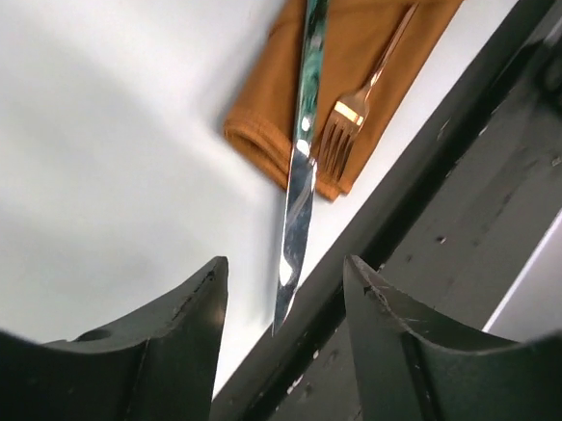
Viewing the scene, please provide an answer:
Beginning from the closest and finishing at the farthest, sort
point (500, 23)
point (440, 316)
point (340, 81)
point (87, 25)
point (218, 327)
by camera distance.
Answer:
1. point (440, 316)
2. point (218, 327)
3. point (87, 25)
4. point (340, 81)
5. point (500, 23)

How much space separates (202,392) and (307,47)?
18.6 centimetres

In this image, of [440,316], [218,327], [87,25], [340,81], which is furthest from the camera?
[340,81]

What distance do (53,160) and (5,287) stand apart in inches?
2.73

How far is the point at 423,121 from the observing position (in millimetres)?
272

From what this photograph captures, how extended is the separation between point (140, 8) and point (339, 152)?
13.6 centimetres

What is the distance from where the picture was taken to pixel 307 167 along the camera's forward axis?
0.737 ft

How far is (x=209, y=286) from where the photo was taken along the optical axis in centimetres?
11.1

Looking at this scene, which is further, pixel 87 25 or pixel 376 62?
pixel 376 62

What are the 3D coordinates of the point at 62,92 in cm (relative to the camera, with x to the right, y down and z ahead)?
(-11.0, -6.0, 19.2)

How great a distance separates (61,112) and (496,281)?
1.099 feet

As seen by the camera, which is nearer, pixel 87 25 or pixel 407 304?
pixel 407 304

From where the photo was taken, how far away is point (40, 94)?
189 millimetres

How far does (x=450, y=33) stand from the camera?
0.891 feet

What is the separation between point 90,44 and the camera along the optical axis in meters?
0.194

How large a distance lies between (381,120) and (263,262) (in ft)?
0.393

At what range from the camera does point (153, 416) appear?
0.222 ft

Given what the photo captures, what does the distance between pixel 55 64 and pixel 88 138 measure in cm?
3.8

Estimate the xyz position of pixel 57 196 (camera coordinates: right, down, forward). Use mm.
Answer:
(-116, -7, 196)

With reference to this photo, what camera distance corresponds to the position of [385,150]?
26.3cm

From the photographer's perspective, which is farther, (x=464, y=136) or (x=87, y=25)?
(x=464, y=136)

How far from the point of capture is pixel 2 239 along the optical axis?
0.622 ft

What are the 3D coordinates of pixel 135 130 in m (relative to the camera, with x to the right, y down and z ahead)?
(-0.079, -0.043, 0.206)
